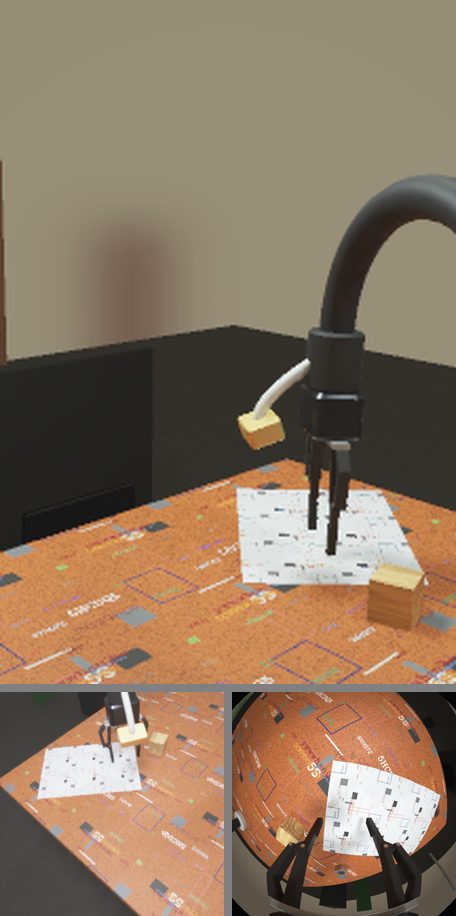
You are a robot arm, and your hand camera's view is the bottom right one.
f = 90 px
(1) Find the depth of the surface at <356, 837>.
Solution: around 19.3 cm
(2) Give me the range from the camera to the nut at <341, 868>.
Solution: around 21.3 cm
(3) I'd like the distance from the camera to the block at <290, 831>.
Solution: around 14.8 cm
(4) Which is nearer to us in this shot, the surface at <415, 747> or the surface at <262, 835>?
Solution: the surface at <415, 747>
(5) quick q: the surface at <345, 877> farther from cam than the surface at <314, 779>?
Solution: yep
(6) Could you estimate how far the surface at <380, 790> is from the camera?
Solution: around 15.8 cm
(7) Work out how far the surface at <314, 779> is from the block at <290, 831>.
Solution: around 11.0 cm
